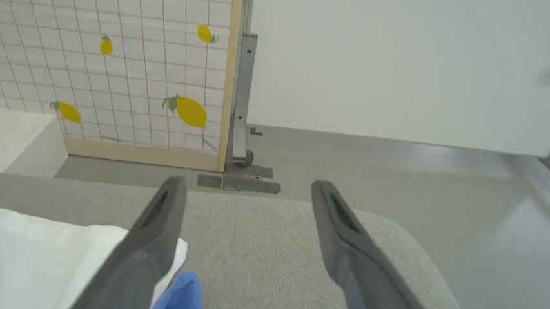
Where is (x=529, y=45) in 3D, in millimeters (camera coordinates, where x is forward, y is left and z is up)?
(972, -722, 312)

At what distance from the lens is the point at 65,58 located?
721mm

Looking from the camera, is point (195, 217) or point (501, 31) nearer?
point (195, 217)

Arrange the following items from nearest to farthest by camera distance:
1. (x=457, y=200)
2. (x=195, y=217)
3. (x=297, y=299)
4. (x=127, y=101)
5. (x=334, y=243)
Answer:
1. (x=334, y=243)
2. (x=297, y=299)
3. (x=195, y=217)
4. (x=127, y=101)
5. (x=457, y=200)

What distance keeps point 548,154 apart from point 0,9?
5.731 feet

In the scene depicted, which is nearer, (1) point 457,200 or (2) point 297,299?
(2) point 297,299

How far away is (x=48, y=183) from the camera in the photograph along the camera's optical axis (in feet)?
1.216

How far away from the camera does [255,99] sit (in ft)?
3.305

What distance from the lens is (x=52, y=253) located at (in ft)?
0.909

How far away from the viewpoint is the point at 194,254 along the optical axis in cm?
31.8

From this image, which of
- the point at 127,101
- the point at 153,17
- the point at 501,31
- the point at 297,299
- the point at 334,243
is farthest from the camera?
the point at 501,31

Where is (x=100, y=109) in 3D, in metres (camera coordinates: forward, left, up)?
(0.813, 0.472, 0.122)

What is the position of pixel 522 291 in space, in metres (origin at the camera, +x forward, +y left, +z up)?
(0.839, -0.615, -0.344)

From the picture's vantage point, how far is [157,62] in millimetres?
745

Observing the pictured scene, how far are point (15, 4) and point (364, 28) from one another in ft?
2.830

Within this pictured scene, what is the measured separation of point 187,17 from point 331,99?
20.41 inches

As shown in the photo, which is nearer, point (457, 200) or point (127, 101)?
point (127, 101)

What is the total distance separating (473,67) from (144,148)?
1002mm

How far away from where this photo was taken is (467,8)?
894 mm

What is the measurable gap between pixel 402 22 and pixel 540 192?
2.696 feet

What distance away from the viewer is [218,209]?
38.5cm

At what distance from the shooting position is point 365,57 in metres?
0.953

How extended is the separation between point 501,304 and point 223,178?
0.764 meters
